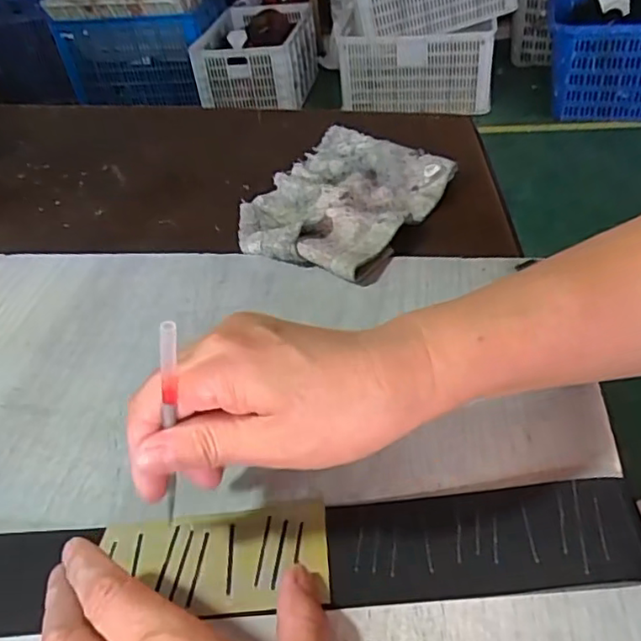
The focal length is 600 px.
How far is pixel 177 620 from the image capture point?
0.691 feet

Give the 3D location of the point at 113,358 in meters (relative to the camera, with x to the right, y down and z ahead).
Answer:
(-0.137, 0.025, 0.399)

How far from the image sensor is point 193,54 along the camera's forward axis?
2.226 metres

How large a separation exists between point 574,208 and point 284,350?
187.6 centimetres

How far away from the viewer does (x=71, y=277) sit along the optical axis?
469 millimetres

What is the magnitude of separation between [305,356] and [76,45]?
8.237ft

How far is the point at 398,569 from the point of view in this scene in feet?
0.893

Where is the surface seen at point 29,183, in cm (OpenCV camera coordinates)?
(-29.3, -13.8, 60.6)

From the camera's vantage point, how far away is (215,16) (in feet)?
7.712

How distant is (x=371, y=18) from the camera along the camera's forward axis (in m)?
2.086

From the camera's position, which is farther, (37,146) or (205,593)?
(37,146)

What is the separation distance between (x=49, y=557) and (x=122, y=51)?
8.037ft

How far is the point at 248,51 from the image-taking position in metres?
2.186

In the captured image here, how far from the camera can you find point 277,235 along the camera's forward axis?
44.8cm

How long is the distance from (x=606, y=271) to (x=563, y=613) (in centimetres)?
15.2

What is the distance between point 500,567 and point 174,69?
2539 millimetres

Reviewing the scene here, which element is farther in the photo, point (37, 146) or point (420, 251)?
point (37, 146)

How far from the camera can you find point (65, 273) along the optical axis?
47.3 cm

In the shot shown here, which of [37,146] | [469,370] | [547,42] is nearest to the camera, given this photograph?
[469,370]

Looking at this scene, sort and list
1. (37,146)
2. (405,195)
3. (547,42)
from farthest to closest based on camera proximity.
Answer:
(547,42), (37,146), (405,195)

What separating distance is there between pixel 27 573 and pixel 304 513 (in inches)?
5.28

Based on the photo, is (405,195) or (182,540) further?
(405,195)

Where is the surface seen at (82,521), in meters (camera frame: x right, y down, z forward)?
(-0.122, 0.103, 0.308)
